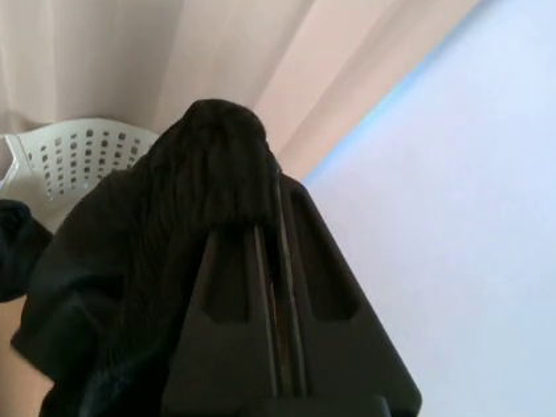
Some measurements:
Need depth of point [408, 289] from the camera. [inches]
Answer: 30.1in
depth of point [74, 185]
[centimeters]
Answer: 102.2cm
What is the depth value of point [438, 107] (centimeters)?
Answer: 74.2cm
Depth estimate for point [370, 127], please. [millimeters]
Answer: 903mm
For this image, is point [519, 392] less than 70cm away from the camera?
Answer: Yes
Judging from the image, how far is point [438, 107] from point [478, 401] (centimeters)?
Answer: 44.8cm
